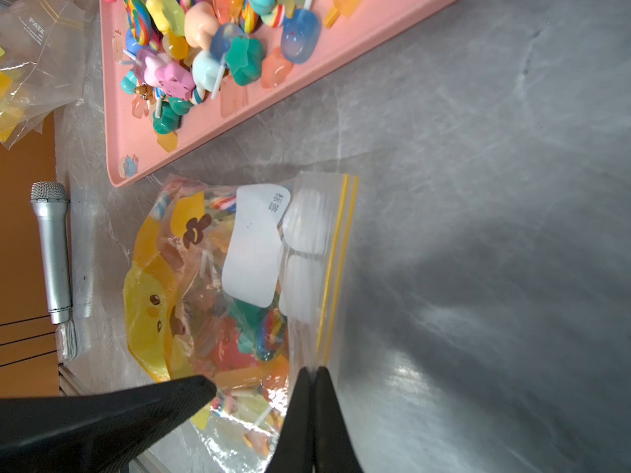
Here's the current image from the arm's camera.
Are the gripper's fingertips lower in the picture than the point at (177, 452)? No
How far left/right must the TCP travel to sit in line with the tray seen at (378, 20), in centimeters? 2.6 cm to the right
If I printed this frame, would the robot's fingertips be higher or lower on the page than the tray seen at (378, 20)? Lower
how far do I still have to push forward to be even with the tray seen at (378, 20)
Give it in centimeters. 7.6 cm
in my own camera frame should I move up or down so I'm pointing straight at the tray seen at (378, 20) Up
